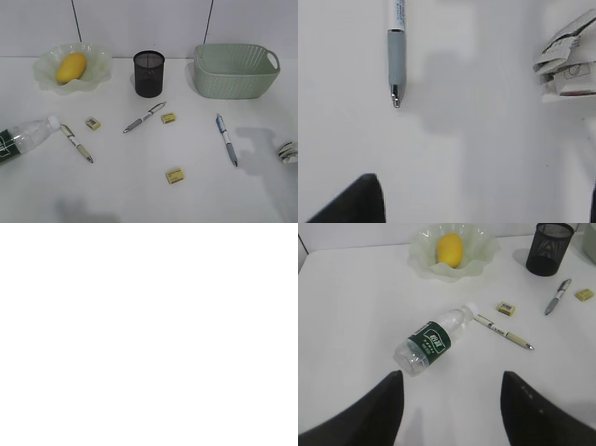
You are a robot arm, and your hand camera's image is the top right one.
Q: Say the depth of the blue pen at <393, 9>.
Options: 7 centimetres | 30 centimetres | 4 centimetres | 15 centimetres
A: 30 centimetres
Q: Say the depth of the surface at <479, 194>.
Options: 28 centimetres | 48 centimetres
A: 28 centimetres
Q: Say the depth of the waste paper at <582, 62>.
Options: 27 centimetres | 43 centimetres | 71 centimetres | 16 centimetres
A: 27 centimetres
